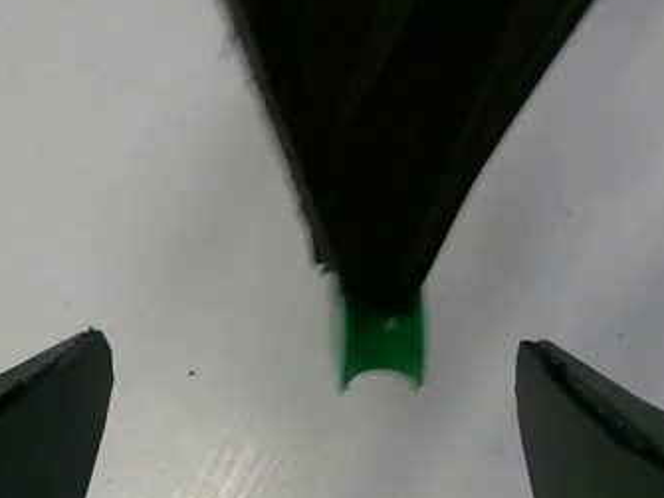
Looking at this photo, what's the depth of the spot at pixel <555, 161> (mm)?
358 mm
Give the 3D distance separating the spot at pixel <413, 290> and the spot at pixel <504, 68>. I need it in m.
0.041 m
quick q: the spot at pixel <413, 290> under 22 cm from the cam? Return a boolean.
true
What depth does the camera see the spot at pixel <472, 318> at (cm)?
34.6 cm
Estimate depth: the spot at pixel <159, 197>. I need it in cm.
37.0 cm
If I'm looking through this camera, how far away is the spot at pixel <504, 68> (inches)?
4.8 in
